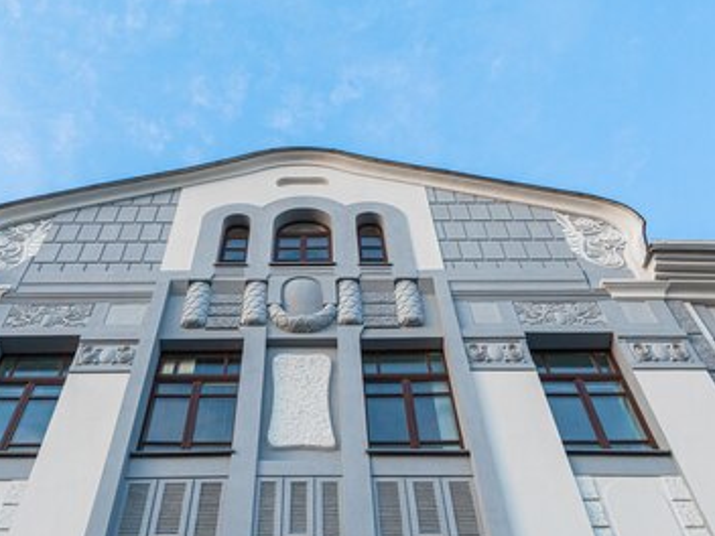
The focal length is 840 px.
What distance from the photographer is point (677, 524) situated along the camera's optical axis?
819cm

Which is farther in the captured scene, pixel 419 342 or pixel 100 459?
pixel 419 342

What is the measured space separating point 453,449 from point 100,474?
3.64 m

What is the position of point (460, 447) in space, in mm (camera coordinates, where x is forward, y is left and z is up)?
(9060, -1080, -1912)

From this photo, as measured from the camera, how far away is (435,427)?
9378 mm

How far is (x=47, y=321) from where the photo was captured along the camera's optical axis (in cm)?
1047

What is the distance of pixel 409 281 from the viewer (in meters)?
11.2

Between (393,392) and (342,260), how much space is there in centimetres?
245

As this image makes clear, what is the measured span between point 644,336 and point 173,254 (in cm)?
627

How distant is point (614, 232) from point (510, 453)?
200 inches

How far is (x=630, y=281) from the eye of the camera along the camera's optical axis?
11356mm

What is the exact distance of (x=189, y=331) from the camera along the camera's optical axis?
10372 mm

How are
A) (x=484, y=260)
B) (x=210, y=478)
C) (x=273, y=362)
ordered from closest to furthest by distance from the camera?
(x=210, y=478) → (x=273, y=362) → (x=484, y=260)

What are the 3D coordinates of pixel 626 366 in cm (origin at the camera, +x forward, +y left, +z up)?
(1019, -314, -116)

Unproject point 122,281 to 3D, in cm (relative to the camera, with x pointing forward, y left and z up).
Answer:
(1114, 317, -18)

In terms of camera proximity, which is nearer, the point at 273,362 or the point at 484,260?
the point at 273,362

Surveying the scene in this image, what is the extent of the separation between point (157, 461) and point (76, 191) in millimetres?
5830

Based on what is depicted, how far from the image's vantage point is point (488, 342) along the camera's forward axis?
33.9 ft

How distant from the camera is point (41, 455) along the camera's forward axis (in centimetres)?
843

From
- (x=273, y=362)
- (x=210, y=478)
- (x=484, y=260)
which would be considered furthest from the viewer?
(x=484, y=260)

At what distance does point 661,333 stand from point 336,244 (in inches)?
173

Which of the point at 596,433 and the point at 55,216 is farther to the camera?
the point at 55,216

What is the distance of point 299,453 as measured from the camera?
28.9 feet
